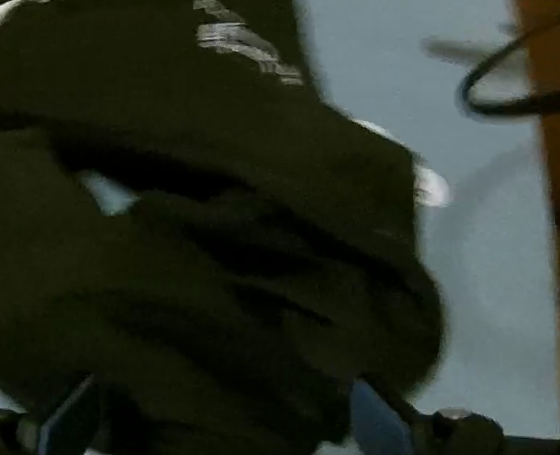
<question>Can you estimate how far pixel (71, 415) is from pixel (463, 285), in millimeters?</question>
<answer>Approximately 205 millimeters</answer>
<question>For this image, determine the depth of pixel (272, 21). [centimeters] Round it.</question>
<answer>Approximately 35 centimeters</answer>
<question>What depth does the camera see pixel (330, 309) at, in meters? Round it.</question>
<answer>Approximately 0.19 meters</answer>
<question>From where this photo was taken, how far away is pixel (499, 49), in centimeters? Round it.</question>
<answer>Approximately 39 centimeters</answer>
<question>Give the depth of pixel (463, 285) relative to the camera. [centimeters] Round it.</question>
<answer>Approximately 27 centimeters</answer>
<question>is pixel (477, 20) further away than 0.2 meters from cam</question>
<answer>Yes</answer>
